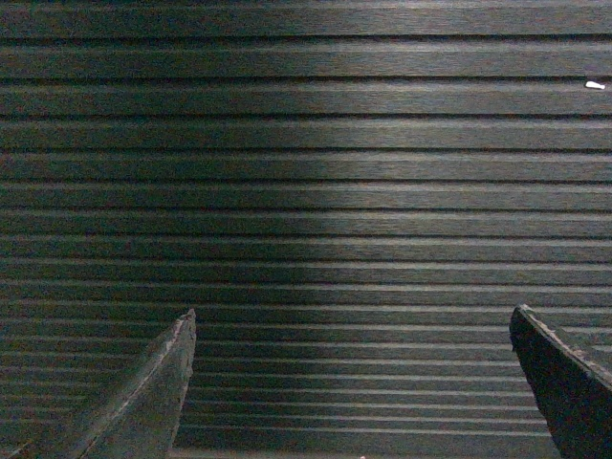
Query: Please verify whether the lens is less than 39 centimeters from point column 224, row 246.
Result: yes
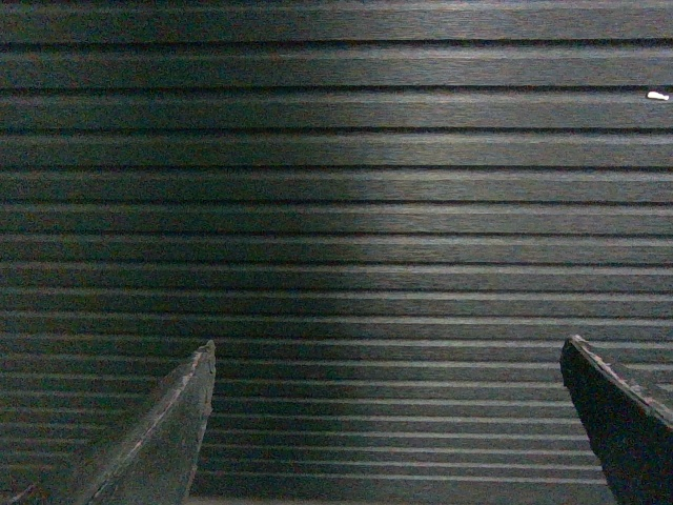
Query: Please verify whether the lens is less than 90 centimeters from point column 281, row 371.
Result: yes
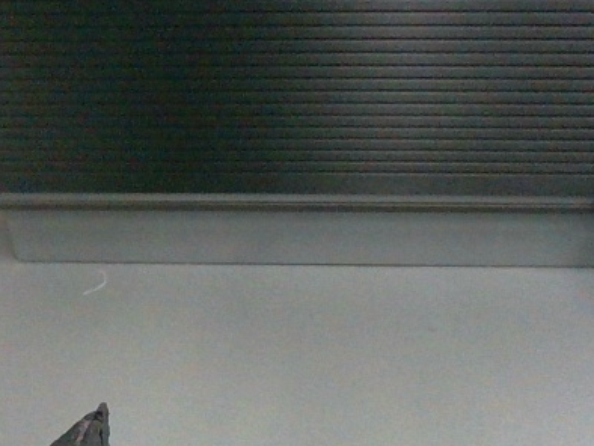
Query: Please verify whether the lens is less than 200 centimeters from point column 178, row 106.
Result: yes
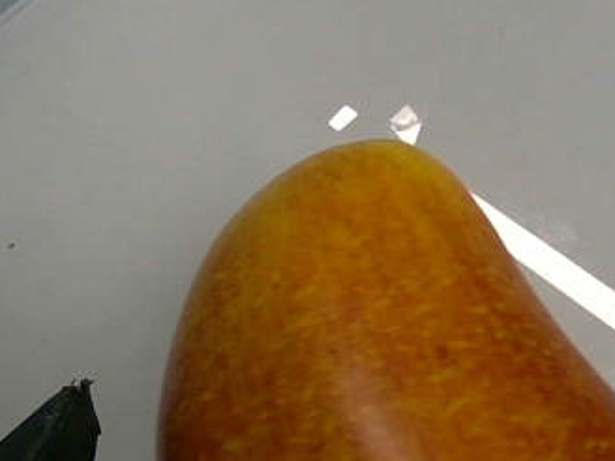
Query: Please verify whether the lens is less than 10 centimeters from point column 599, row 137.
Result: no
